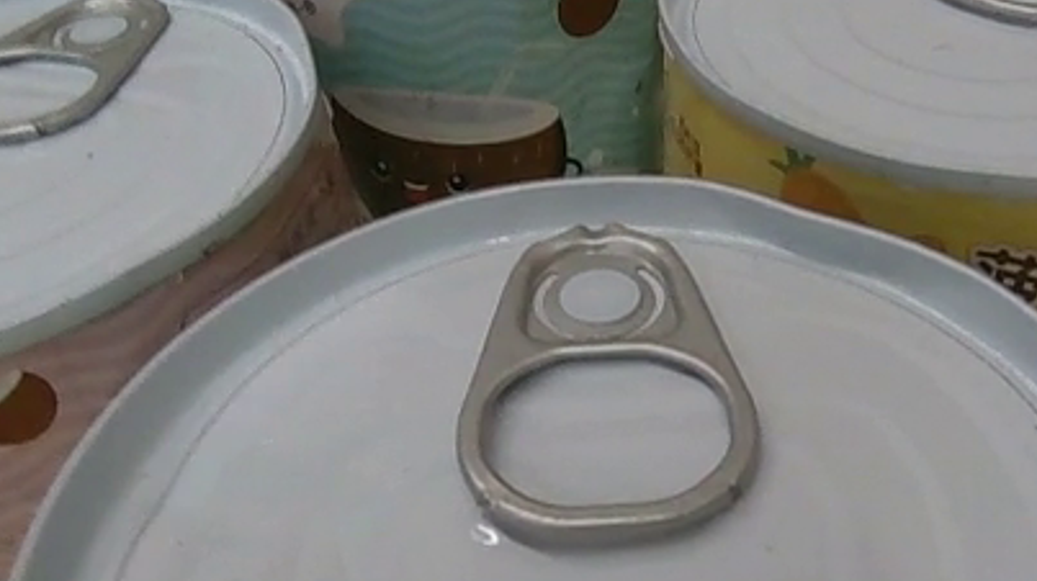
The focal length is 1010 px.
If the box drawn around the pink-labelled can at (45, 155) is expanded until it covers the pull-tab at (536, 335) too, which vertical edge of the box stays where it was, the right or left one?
Left

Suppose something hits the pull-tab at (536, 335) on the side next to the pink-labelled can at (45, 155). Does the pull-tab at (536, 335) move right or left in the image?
Right

